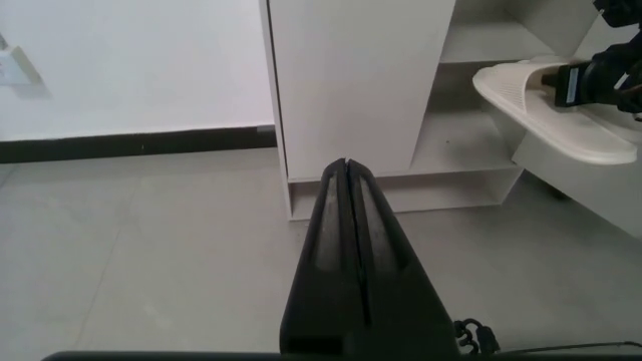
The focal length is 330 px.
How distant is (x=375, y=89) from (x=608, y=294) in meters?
0.571

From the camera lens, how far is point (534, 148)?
1.809 ft

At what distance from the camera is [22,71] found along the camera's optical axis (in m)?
0.607

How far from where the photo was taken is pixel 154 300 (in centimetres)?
56.8

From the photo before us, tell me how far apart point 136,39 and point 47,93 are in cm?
23.7

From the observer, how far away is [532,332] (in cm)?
53.4

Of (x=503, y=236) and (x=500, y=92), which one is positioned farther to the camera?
(x=503, y=236)

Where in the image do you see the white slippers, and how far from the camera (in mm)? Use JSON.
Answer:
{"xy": [542, 95], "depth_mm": 358}

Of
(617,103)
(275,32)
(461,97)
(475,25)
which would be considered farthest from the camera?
(461,97)

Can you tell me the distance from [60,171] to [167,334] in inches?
19.76

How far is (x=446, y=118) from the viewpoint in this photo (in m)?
0.674

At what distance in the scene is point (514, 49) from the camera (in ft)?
1.651

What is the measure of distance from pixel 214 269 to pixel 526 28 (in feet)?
2.294

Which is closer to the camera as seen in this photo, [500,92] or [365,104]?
[500,92]

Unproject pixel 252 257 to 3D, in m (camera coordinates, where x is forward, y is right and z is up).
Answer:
(0.624, -0.126, -0.140)

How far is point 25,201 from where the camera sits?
0.706 metres

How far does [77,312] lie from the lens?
55.5 centimetres

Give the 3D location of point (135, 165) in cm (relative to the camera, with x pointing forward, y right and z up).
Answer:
(76.5, -43.0, 4.3)
